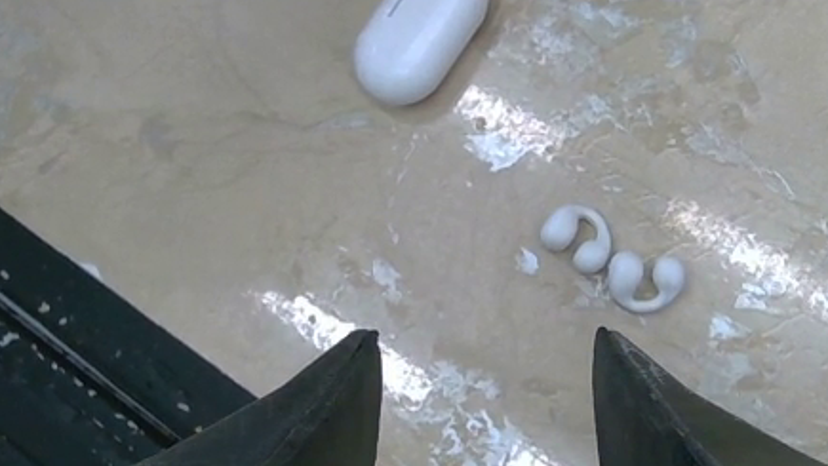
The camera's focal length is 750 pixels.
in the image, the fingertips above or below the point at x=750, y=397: above
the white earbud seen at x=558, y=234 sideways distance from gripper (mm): 27 to the right
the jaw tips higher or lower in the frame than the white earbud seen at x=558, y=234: lower
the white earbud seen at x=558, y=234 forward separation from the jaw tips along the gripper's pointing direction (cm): 10
